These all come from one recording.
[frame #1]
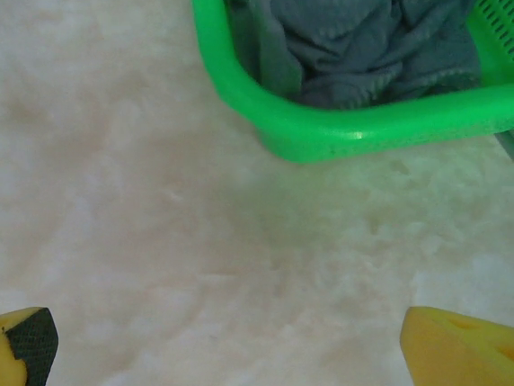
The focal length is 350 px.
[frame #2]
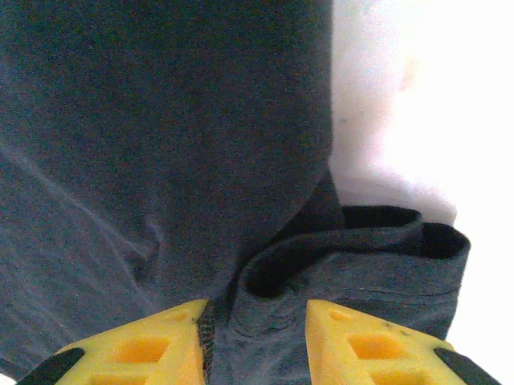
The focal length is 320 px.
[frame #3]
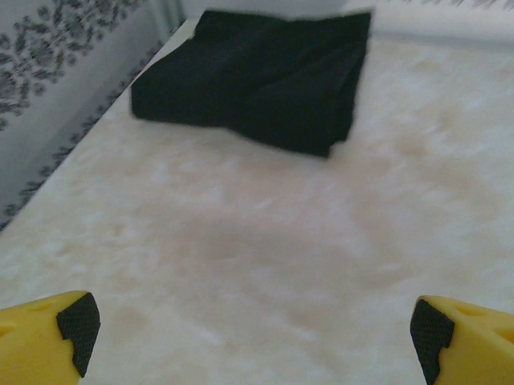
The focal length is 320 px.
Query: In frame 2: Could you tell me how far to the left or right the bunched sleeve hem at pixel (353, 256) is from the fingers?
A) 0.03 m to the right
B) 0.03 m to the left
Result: A) 0.03 m to the right
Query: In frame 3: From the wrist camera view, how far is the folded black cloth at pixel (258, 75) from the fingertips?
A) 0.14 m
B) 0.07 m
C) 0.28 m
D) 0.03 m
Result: C) 0.28 m
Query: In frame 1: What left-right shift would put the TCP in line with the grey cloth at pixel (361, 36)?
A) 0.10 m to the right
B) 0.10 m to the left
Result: A) 0.10 m to the right
